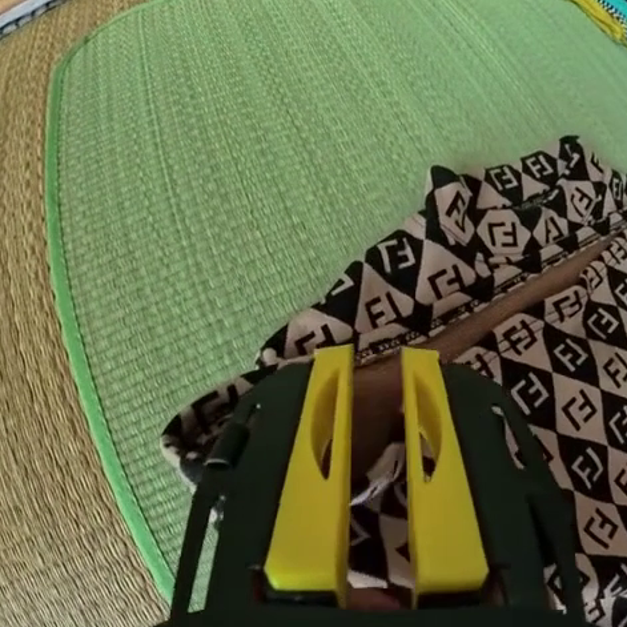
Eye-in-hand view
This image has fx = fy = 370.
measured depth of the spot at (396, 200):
11.7 inches
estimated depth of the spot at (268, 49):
13.6 inches
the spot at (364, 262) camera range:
10.1 inches
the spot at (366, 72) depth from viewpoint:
13.5 inches
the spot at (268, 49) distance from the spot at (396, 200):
8.9 inches
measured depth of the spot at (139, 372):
9.6 inches
